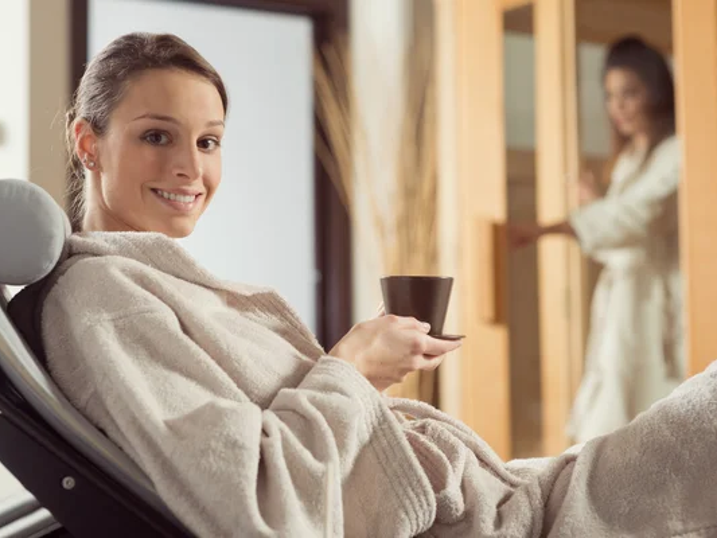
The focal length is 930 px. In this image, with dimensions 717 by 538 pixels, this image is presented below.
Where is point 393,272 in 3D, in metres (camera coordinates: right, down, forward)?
(0.14, 0.01, 3.78)

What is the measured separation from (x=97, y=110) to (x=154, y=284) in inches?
15.6

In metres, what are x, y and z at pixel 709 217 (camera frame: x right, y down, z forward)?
(1.06, -0.16, 2.81)

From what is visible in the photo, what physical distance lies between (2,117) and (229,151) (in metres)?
1.00

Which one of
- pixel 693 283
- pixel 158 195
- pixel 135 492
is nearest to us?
pixel 135 492

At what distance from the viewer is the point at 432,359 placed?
3.89 feet

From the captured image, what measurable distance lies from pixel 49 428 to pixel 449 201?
8.62ft

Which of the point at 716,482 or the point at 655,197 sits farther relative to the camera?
the point at 655,197

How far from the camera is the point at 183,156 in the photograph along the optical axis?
4.45 ft

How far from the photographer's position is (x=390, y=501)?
3.41 ft

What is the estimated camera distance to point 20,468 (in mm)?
998

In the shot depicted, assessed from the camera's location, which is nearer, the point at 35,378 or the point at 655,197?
the point at 35,378

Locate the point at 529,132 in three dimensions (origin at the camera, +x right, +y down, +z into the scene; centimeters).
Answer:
(60, -48, 329)

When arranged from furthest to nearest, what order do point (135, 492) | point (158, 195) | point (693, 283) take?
1. point (693, 283)
2. point (158, 195)
3. point (135, 492)

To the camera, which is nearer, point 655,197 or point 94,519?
point 94,519

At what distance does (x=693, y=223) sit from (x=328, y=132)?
1.77 meters

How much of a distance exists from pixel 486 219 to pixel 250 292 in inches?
86.3

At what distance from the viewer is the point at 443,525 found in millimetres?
1093

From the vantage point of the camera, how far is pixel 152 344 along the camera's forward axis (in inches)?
41.2

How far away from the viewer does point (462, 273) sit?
3.42m

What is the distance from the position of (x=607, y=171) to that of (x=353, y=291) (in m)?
1.38

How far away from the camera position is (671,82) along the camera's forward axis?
290 cm

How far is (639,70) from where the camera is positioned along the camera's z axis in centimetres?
300
